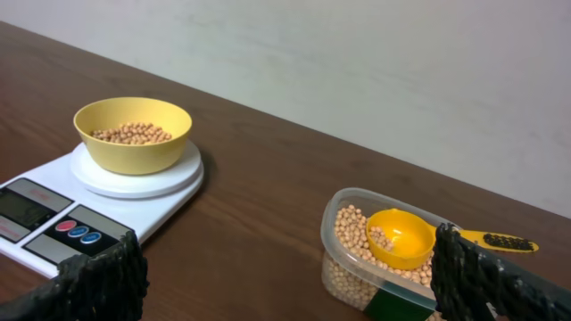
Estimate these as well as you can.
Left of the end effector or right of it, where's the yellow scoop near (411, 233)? right
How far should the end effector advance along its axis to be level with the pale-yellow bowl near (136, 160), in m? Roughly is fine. 0.19
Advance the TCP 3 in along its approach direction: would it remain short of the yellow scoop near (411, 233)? Yes
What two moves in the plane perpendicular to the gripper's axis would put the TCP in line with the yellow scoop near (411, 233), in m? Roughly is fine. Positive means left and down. [-0.14, +0.13]
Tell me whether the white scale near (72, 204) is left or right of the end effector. left
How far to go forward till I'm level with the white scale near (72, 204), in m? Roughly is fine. 0.16
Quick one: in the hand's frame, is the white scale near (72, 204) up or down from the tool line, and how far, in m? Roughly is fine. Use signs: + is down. +0.09
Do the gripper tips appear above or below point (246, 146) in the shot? Below
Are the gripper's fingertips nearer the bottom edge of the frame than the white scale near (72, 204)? Yes
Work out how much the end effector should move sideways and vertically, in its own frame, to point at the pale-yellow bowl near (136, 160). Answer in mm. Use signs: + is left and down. [+150, +52]
